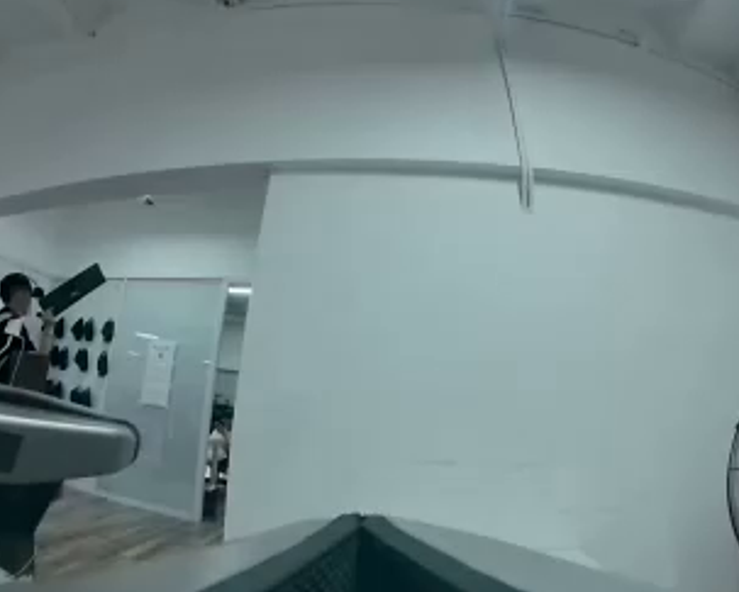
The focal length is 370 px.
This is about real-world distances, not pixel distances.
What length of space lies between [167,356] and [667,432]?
11.385 ft

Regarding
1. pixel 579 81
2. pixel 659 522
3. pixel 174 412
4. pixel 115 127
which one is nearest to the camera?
pixel 659 522

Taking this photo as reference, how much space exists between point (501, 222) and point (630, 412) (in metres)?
0.791

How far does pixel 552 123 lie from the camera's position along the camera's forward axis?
4.341 ft

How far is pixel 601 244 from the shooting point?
122.4 cm

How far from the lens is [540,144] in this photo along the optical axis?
1.295 metres

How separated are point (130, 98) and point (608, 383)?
2.421m

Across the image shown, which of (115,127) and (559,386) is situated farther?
(115,127)

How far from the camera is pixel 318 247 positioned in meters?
1.296

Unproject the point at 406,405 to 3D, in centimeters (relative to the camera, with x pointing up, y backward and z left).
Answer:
(-34.3, -111.5, -11.6)

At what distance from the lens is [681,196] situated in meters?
1.219

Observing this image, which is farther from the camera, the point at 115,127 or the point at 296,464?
the point at 115,127

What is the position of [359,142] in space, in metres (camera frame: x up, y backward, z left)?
(0.578, -1.354, 0.035)

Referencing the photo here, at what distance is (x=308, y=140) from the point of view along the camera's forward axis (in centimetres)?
137.8

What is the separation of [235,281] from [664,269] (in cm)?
280.2

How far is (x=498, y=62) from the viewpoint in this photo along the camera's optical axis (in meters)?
1.445

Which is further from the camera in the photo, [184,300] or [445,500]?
[184,300]

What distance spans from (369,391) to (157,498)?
9.221 feet

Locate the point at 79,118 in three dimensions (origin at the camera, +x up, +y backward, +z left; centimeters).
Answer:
(99.6, -159.8, 152.7)

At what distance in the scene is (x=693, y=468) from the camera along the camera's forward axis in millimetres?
958

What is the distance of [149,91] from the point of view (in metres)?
1.575

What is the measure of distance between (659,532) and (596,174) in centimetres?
129.6

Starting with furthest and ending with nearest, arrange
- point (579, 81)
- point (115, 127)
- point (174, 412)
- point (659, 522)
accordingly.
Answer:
point (174, 412), point (115, 127), point (579, 81), point (659, 522)
